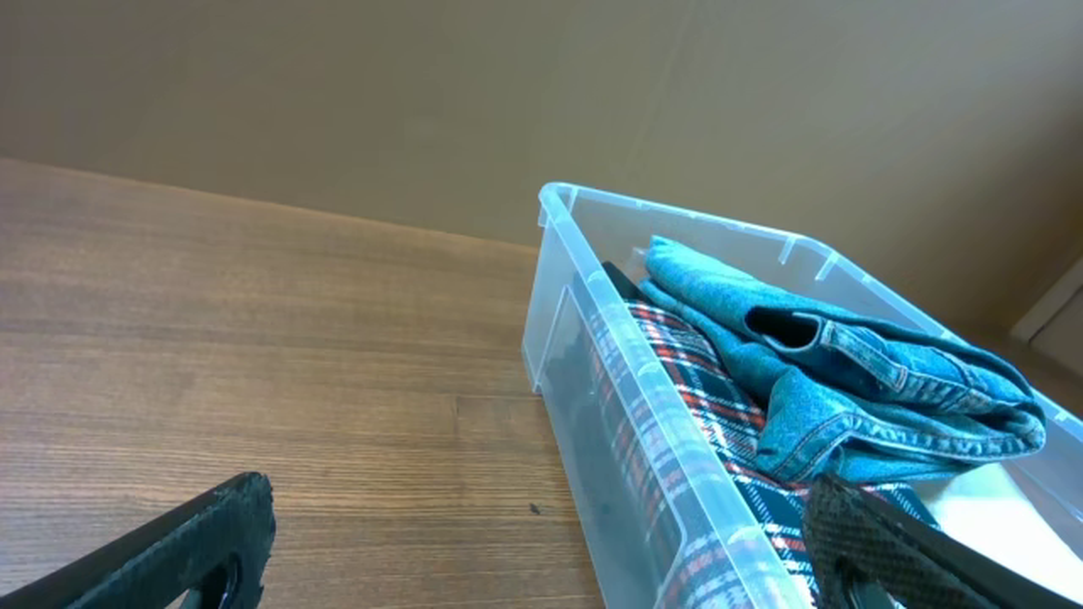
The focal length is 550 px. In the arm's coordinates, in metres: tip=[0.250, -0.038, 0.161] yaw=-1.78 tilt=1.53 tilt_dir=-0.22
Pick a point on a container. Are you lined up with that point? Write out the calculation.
Container: pixel (679, 491)
Going straight down, the gripper lands: below the picture
Gap right in the picture ≈ 0.066 m
Gap up in the picture ≈ 0.069 m
Picture right, in the arm's axes = (cos(yaw), sin(yaw)) = (cos(-1.78), sin(-1.78)) = (-0.208, -0.978)
Picture up, in the arm's axes = (-sin(yaw), cos(yaw)) = (0.978, -0.208)
Move = gap right × picture right + gap up × picture up = 0.066 × (-0.208, -0.978) + 0.069 × (0.978, -0.208) = (0.054, -0.079) m
Target = tip + move = (0.250, -0.038) + (0.054, -0.079) = (0.304, -0.117) m
Distance to move = √(0.054² + (-0.079)²) = 0.096 m
Lined up (within 0.02 m)? 0.096 ≥ 0.02, so no
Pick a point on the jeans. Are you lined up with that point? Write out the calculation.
Jeans: pixel (846, 366)
Going straight down, the gripper lands: below the picture
Gap right in the picture ≈ 0.162 m
Gap up in the picture ≈ 0.151 m
Picture right, in the arm's axes = (cos(yaw), sin(yaw)) = (cos(-1.78), sin(-1.78)) = (-0.208, -0.978)
Picture up, in the arm's axes = (-sin(yaw), cos(yaw)) = (0.978, -0.208)
Move = gap right × picture right + gap up × picture up = 0.162 × (-0.208, -0.978) + 0.151 × (0.978, -0.208) = (0.114, -0.190) m
Target = tip + move = (0.250, -0.038) + (0.114, -0.190) = (0.364, -0.228) m
Distance to move = √(0.114² + (-0.190)²) = 0.222 m
Lined up (within 0.02 m)? 0.222 ≥ 0.02, so no
